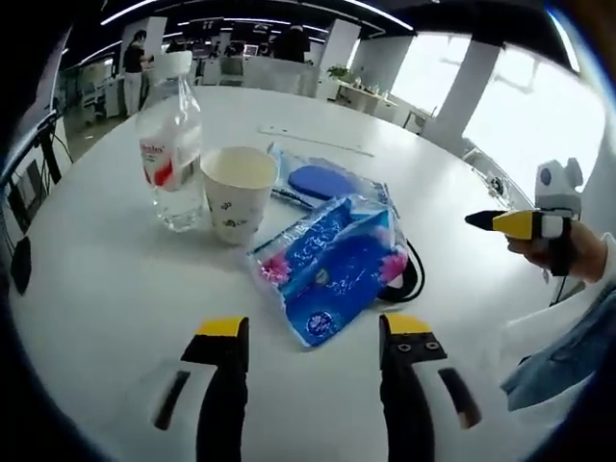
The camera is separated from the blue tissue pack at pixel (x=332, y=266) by 18.0 centimetres.
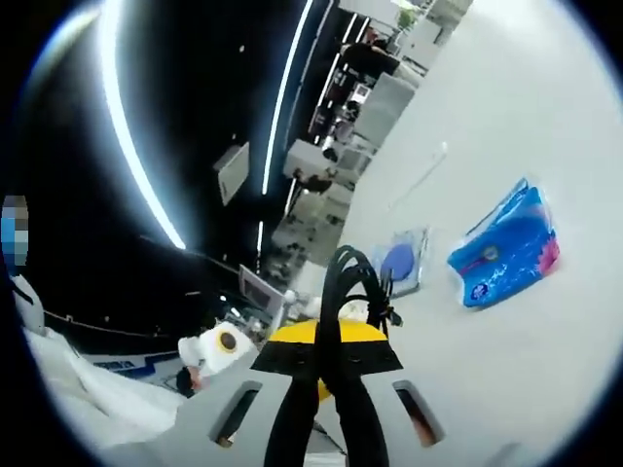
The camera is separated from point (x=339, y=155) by 299.6 centimetres.
